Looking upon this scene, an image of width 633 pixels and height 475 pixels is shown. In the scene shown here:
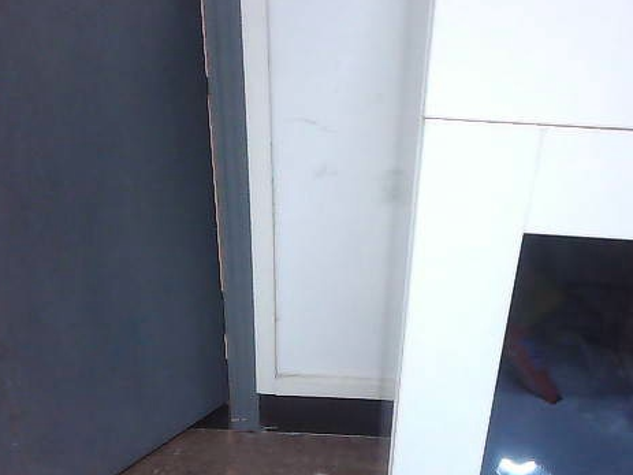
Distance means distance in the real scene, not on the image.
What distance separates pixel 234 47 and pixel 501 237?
2.473ft

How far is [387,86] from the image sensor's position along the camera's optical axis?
1024mm

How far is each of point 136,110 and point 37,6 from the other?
0.202m

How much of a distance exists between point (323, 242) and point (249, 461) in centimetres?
50.8

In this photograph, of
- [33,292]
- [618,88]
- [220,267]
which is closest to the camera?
[618,88]

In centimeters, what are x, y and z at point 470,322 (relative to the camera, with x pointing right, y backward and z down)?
(10.5, -41.3, 5.8)

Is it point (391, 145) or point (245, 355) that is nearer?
point (391, 145)

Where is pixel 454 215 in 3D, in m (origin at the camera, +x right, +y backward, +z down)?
(0.086, -0.382, -0.014)

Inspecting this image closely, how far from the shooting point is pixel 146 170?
3.407ft

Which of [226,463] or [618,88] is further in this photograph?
[226,463]

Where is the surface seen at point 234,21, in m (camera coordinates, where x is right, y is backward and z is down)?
(-0.128, -1.011, -0.340)

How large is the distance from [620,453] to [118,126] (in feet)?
2.666

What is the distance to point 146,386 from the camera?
48.04 inches

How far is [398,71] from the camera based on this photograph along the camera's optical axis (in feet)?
3.312

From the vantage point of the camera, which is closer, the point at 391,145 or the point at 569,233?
the point at 569,233

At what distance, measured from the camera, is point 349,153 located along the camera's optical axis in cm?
108.4

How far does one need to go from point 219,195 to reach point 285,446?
1.900 ft

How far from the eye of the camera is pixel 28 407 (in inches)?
40.98

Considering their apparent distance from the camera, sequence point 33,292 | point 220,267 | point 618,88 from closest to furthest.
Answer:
point 618,88 < point 33,292 < point 220,267

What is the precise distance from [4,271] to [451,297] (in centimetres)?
73.8

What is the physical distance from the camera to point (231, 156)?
1.111 meters

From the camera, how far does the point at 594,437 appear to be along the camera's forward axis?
665mm

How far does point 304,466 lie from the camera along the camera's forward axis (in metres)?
1.298
